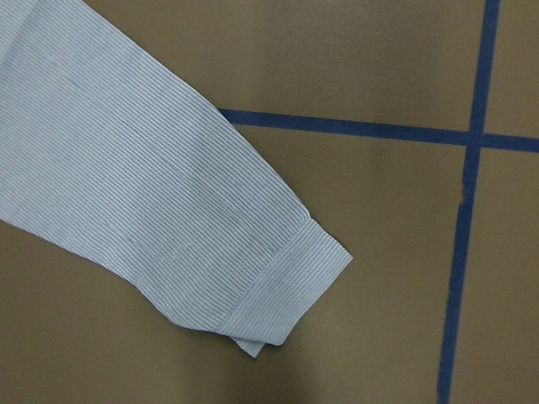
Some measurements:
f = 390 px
The real width of the cuff at (307, 265) is roughly 1.7 inches.
The span of the cuff at (307, 265) along its longest direction is 3.7 inches.
Seen from the camera, the cuff at (307, 265) lies at a depth of 10.9 inches.
